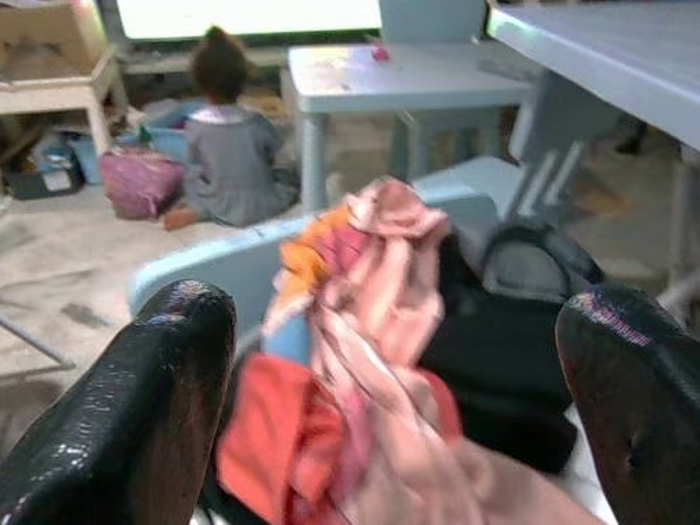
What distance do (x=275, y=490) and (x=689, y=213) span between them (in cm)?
92.3

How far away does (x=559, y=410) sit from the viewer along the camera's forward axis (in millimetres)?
325

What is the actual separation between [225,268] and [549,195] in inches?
38.83

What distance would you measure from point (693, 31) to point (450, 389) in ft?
2.635

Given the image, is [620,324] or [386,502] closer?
[620,324]

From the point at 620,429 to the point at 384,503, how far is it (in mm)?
218

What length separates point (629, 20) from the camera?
0.890 metres

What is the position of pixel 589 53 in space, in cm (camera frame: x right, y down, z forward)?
(31.1, -27.1, 72.5)

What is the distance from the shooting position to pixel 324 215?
16.21 inches

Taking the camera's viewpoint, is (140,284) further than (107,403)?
Yes

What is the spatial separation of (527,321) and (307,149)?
1227 mm

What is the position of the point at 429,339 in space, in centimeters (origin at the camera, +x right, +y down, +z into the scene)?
(4.9, 4.8, 34.5)

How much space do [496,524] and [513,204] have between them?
1011 mm

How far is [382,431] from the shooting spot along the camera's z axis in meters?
0.296

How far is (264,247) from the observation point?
503 mm

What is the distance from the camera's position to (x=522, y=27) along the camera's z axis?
87.9 cm

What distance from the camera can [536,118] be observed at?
997mm

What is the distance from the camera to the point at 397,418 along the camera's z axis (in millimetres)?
297

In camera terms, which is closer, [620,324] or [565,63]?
[620,324]

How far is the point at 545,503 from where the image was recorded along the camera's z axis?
0.289m

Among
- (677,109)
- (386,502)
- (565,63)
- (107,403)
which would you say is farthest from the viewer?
(565,63)

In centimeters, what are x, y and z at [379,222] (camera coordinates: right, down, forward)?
(2.1, -2.7, 39.7)

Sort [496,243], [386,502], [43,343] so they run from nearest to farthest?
[386,502] → [496,243] → [43,343]
